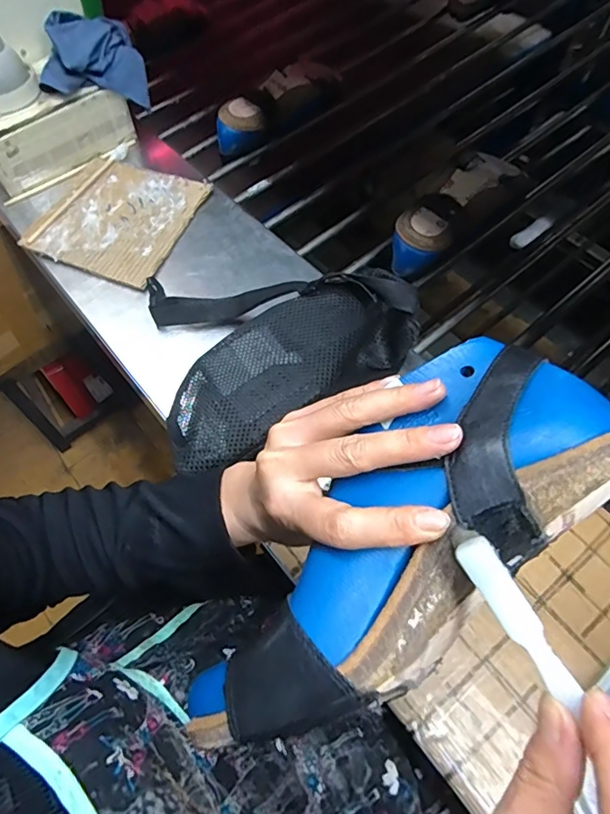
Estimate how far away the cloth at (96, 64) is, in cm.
63.4
